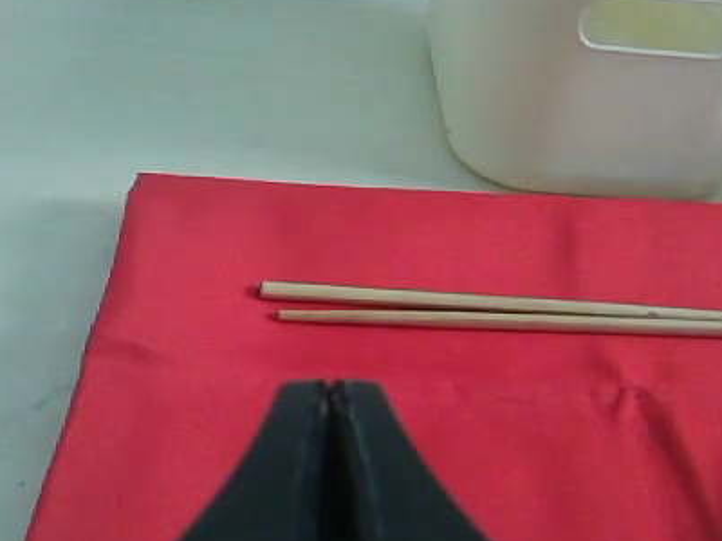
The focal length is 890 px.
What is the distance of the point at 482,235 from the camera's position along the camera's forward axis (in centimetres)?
41.2

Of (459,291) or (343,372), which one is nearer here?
(343,372)

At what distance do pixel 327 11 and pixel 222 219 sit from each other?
0.967ft

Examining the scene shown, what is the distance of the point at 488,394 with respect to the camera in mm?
354

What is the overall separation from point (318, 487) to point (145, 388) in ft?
0.814

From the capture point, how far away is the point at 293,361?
353 mm

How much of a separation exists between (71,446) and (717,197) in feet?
1.199

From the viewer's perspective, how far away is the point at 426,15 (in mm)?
649

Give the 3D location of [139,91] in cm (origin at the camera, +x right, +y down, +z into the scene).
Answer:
(-13.2, -10.7, 52.2)

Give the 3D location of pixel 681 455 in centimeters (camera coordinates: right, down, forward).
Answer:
(11.8, 6.8, 34.1)

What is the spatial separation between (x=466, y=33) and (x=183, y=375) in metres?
0.244

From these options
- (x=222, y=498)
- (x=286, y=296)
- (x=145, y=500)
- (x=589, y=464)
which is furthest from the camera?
(x=286, y=296)

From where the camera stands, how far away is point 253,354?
0.351 metres

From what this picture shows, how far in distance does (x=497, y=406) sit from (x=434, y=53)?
0.983 feet

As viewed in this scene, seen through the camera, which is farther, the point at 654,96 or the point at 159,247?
the point at 654,96

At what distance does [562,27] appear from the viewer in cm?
41.2

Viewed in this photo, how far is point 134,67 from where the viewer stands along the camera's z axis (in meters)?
0.543

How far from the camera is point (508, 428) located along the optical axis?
1.124ft

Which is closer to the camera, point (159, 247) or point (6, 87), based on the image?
point (159, 247)

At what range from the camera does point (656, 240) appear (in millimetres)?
422

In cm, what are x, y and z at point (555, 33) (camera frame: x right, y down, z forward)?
(9.1, -11.2, 41.6)

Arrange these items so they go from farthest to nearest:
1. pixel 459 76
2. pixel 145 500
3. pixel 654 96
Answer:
1. pixel 459 76
2. pixel 654 96
3. pixel 145 500

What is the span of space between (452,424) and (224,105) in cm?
26.4
